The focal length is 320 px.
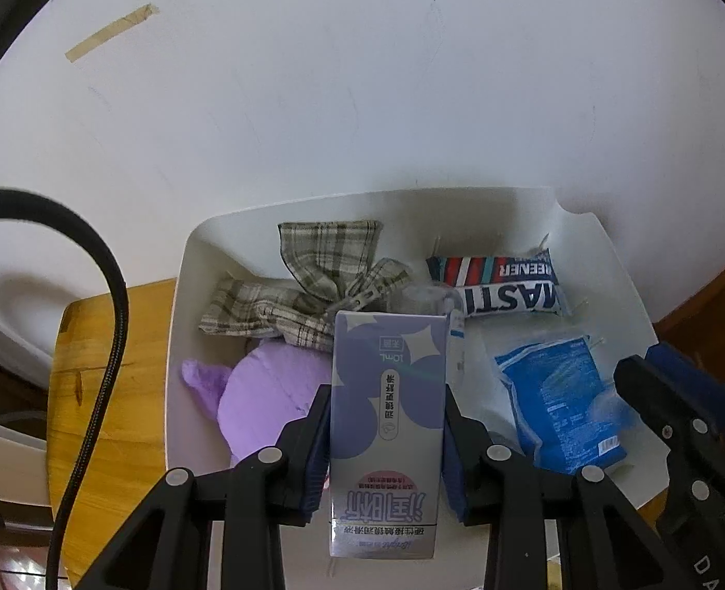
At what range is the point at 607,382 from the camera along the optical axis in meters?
0.185

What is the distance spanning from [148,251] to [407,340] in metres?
0.264

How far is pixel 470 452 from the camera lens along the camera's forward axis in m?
0.074

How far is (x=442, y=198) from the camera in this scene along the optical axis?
227 mm

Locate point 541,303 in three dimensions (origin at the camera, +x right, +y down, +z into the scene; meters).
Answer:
(0.154, 0.005, 0.244)

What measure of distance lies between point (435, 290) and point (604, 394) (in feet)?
0.520

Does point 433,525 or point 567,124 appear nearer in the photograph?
point 433,525

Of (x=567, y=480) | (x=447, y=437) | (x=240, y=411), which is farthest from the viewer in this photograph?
(x=240, y=411)

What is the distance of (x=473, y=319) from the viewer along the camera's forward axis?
251 millimetres

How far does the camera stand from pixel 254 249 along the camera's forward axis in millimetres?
232

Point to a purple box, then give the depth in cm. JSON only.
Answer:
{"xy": [387, 433], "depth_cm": 8.7}

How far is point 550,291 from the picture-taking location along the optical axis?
24.6 centimetres

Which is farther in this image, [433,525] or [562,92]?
[562,92]

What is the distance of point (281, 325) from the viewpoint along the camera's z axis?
0.592ft

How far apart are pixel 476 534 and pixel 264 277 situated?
252 millimetres

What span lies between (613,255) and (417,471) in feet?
0.762

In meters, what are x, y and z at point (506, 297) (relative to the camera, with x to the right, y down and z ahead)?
(0.120, 0.001, 0.248)

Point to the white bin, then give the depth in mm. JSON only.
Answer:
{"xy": [184, 298], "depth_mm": 172}

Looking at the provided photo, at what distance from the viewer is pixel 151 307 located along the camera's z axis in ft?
0.836
